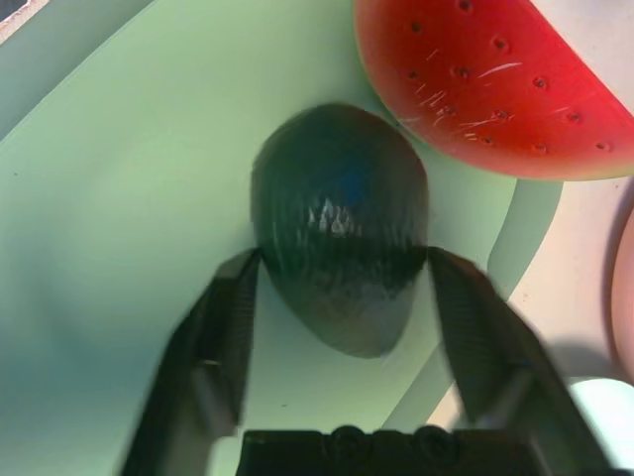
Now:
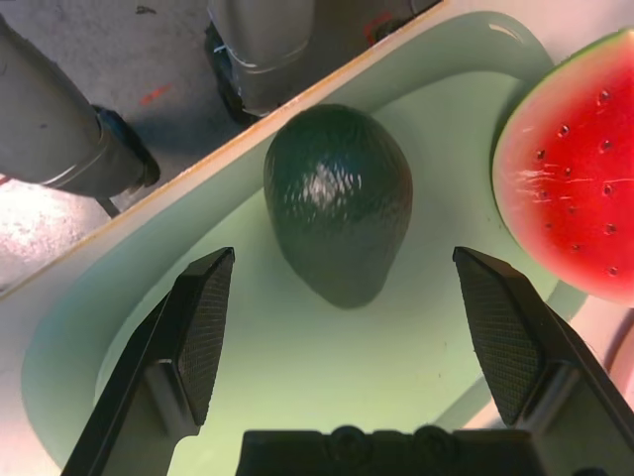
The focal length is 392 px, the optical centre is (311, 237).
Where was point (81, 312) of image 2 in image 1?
out of view
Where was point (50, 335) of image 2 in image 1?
out of view
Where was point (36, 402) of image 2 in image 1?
out of view
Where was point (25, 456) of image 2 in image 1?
out of view
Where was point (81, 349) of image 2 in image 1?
out of view
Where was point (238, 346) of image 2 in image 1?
[76, 357]
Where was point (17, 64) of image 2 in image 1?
out of view
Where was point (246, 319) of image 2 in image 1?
[76, 317]
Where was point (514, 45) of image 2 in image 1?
out of view
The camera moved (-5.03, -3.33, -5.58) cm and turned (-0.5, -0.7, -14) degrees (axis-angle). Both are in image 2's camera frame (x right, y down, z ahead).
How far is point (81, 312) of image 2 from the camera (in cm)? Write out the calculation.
In image 1: out of view, so can't triangulate
Depth ≈ 16.9 cm
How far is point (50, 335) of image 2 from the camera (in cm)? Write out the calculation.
In image 1: out of view, so can't triangulate
Depth ≈ 16.7 cm
